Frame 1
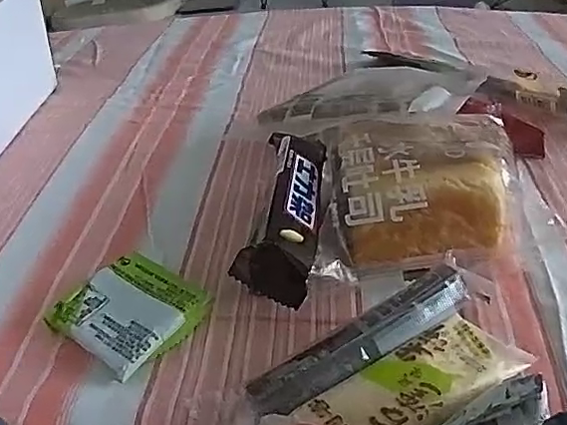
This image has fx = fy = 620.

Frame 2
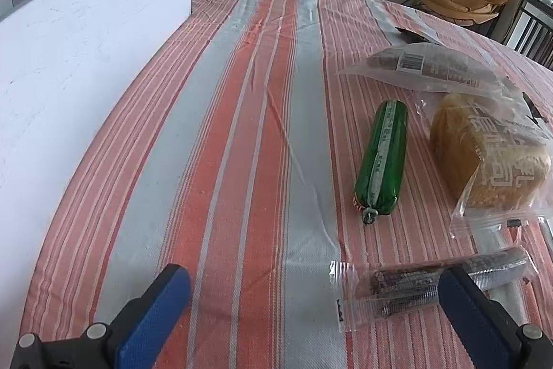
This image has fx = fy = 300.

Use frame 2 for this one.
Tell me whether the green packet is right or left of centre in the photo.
right
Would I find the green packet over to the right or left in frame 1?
left
